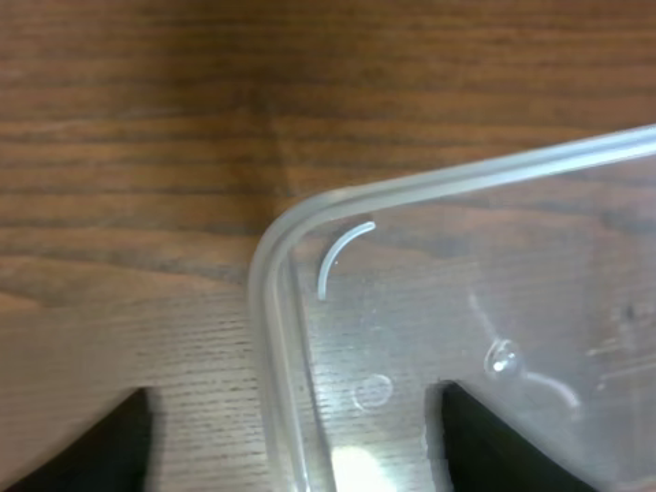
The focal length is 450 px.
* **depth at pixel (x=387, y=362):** 196mm
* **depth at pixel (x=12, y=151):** 164mm
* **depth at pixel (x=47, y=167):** 166mm
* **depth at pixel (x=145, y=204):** 173mm
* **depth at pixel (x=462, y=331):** 199mm
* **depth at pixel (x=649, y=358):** 215mm
